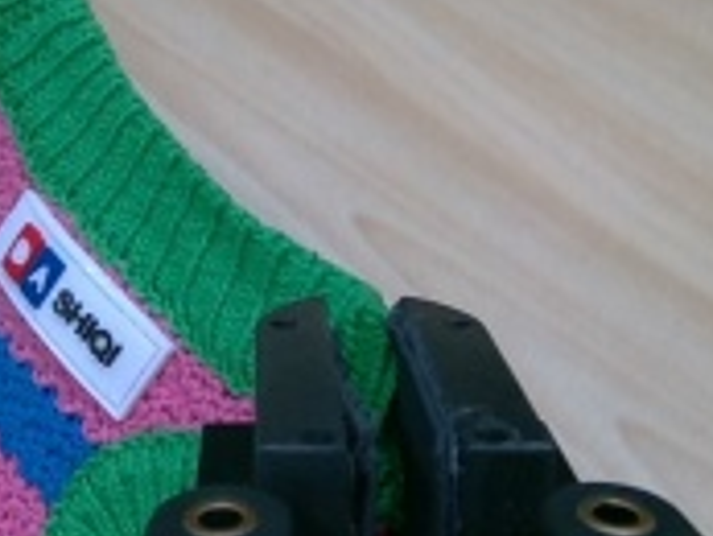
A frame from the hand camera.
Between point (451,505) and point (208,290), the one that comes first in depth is point (451,505).
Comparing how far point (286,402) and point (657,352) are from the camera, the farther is point (657,352).
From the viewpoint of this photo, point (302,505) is 7.4 cm away.
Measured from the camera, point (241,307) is 11.4 cm away.
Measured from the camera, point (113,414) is 11.6 cm away.
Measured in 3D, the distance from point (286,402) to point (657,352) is 14.2 cm.
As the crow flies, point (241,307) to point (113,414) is 2.3 cm.
